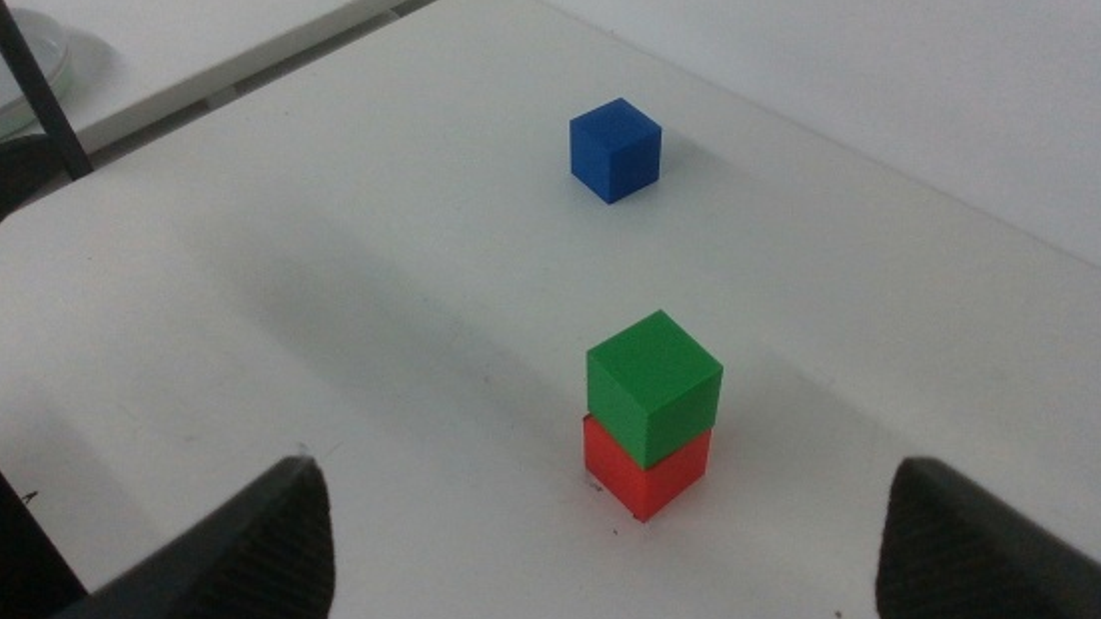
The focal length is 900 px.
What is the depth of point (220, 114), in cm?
77.1
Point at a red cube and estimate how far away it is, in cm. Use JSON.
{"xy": [644, 490], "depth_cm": 47.9}
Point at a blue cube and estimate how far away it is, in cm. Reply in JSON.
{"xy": [612, 148], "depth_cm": 65.6}
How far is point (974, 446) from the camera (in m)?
0.542
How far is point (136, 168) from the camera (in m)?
0.724
